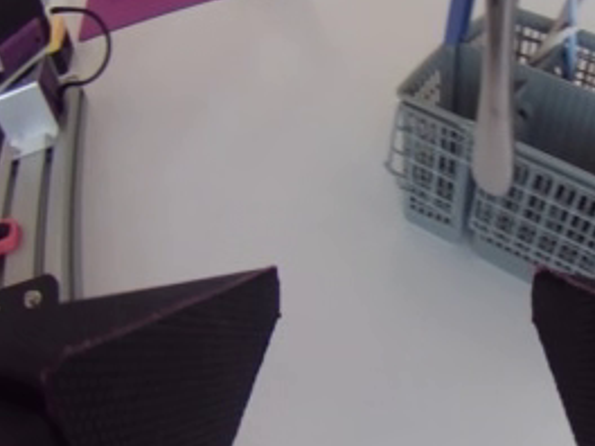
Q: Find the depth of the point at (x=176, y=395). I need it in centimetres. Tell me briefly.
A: 7.1 centimetres.
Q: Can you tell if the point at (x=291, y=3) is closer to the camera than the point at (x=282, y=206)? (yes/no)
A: no
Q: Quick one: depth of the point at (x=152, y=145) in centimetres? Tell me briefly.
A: 48.5 centimetres, roughly.
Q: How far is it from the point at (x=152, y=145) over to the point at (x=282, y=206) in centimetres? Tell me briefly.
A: Just about 16.2 centimetres.
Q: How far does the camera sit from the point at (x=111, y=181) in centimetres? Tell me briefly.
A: Depth: 46.2 centimetres.
